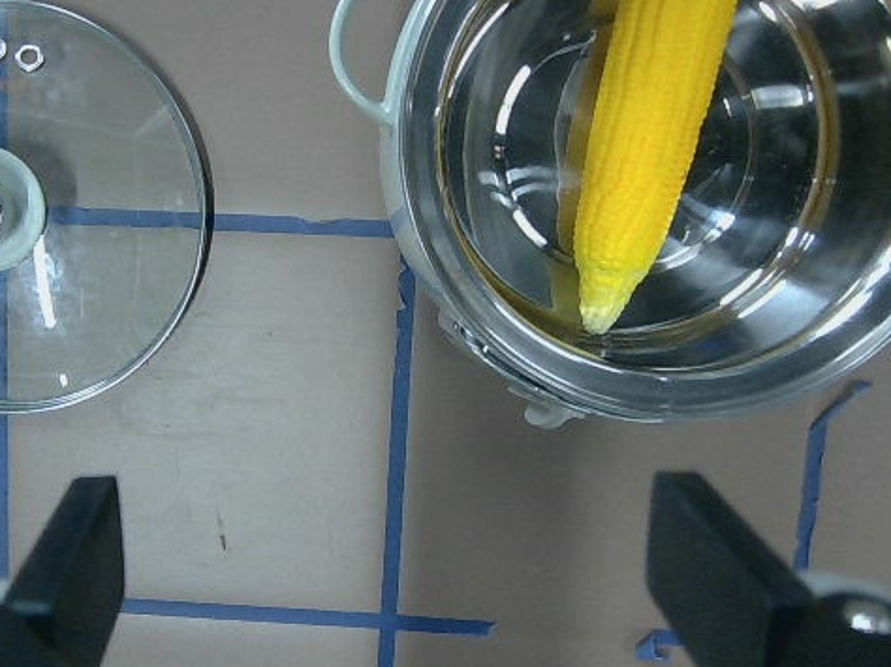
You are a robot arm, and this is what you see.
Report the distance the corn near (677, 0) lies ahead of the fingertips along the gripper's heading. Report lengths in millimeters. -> The corn near (677, 0): 272 millimeters.
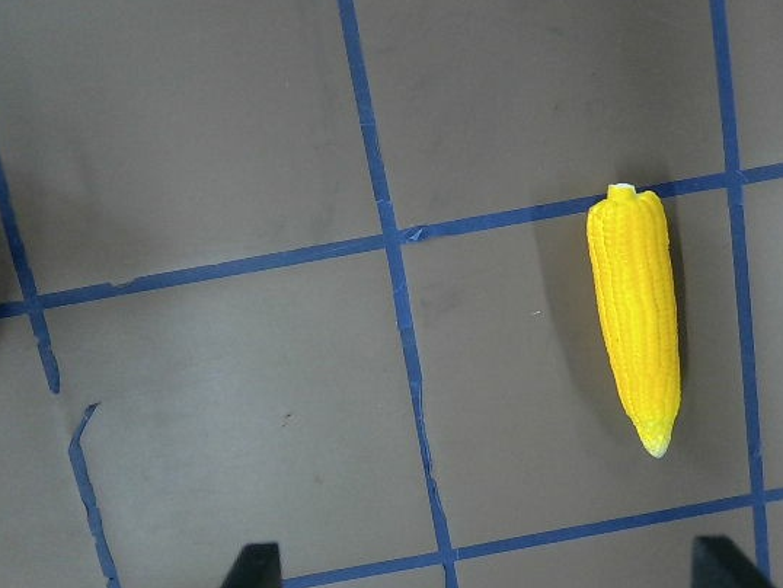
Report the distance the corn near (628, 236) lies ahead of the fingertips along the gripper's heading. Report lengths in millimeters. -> The corn near (628, 236): 273 millimeters.
